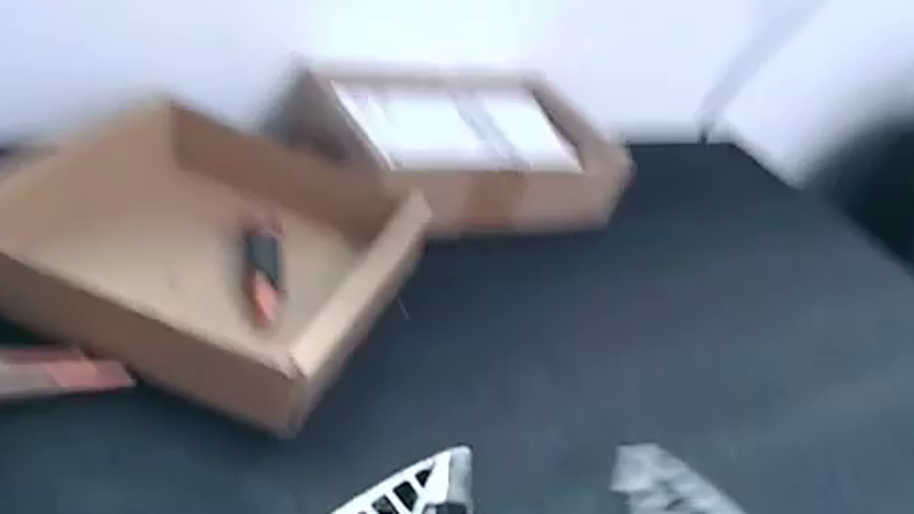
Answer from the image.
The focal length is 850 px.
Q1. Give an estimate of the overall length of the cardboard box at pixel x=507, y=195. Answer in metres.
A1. 0.224 metres

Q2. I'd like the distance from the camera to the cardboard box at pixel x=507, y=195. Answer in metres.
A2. 0.561 metres

